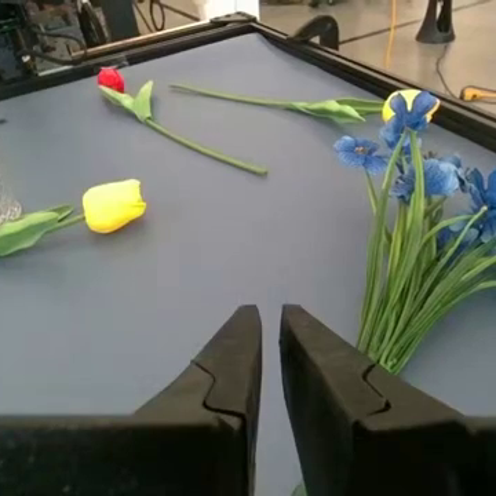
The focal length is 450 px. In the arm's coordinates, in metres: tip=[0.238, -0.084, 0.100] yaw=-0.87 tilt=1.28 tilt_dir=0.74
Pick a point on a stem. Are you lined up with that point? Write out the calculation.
Stem: at (255, 170)
Spot straight below the gripper: below the image
Offset right in the image ≈ -0.002 m
Offset up in the image ≈ 0.275 m
Image right, in the arm's axes = (cos(yaw), sin(yaw)) = (cos(-0.87), sin(-0.87)) = (0.645, -0.764)
Image up, in the arm's axes = (-sin(yaw), cos(yaw)) = (0.764, 0.645)
Move = offset right × image right + offset up × image up = -0.002 × (0.645, -0.764) + 0.275 × (0.764, 0.645) = (0.209, 0.179) m
Target = tip + move = (0.238, -0.084) + (0.209, 0.179) = (0.447, 0.095) m
Length of the move = √(0.209² + 0.179²) = 0.275 m
Lined up (within 0.02 m)? 0.275 ≥ 0.02, so no
